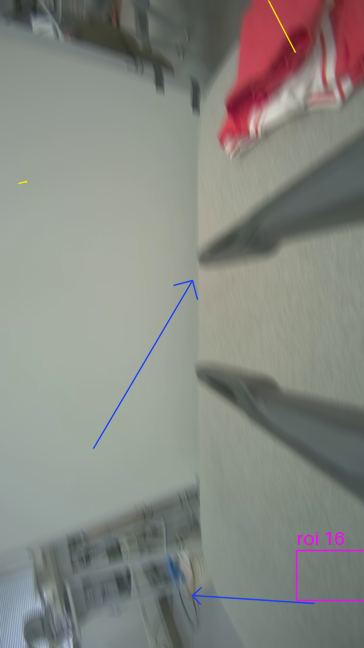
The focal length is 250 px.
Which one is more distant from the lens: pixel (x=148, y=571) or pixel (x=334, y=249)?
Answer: Between pixel (x=148, y=571) and pixel (x=334, y=249), the one lying at greater depth is pixel (x=148, y=571).
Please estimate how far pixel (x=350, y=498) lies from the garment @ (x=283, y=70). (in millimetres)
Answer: The distance separating pixel (x=350, y=498) and the garment @ (x=283, y=70) is roughly 411 millimetres.
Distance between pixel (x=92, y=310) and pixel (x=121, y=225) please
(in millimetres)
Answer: The direct distance between pixel (x=92, y=310) and pixel (x=121, y=225) works out to 212 millimetres.
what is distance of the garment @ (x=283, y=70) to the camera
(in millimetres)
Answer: The photo places the garment @ (x=283, y=70) at a depth of 218 millimetres.
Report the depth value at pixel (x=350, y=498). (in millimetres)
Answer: Relative to the camera, pixel (x=350, y=498) sits at a depth of 234 millimetres.
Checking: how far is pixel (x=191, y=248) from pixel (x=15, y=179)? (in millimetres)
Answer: Between pixel (x=191, y=248) and pixel (x=15, y=179), the distance is 411 millimetres.
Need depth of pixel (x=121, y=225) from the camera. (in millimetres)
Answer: Pixel (x=121, y=225) lies at roughly 583 millimetres from the camera.
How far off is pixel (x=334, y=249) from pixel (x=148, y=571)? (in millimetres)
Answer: The vector from pixel (x=148, y=571) to pixel (x=334, y=249) has a length of 3416 millimetres.
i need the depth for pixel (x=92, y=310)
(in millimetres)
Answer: As far as I can tell, pixel (x=92, y=310) is 599 millimetres from the camera.
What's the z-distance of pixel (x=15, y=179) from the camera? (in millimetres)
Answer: The distance between the camera and pixel (x=15, y=179) comes out to 475 millimetres.
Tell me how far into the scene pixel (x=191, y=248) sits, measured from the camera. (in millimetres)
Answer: Pixel (x=191, y=248) sits 668 millimetres from the camera.
